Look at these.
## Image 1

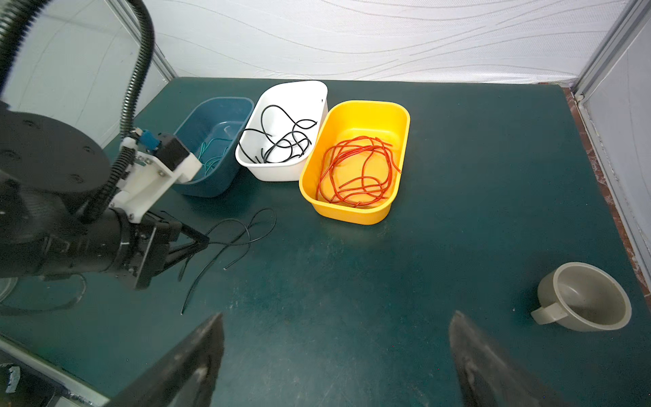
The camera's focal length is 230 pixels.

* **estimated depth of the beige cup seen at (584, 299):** 0.275 m
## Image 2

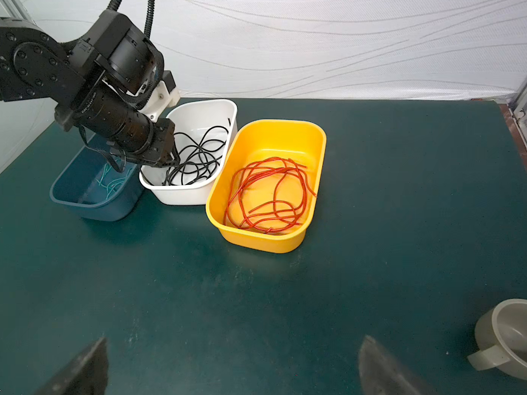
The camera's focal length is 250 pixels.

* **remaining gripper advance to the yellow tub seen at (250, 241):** 0.250 m
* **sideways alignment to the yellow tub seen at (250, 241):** right: 0.031 m
